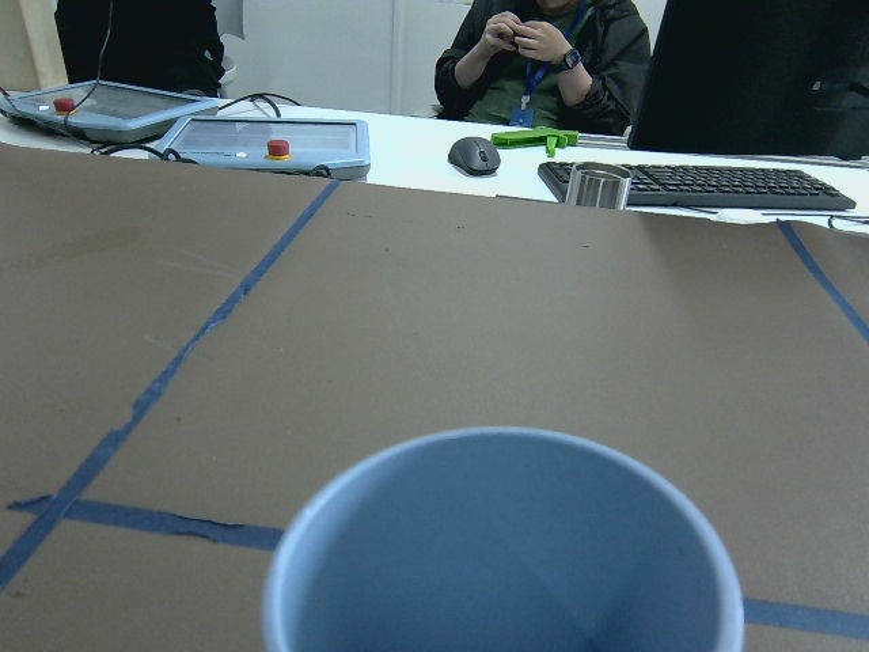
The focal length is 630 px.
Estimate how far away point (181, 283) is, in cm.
40.4
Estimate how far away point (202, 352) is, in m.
0.339
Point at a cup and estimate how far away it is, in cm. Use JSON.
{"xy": [481, 539], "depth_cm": 15.9}
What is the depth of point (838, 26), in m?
0.576
